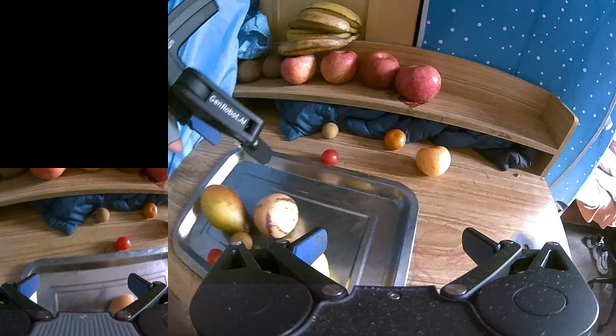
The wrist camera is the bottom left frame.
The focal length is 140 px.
How wide does the cherry tomato seen at (122, 243) measure (metres)? Just about 0.027 m.
check: width of the small brown fruit seen at (102, 214) < 0.02 m? No
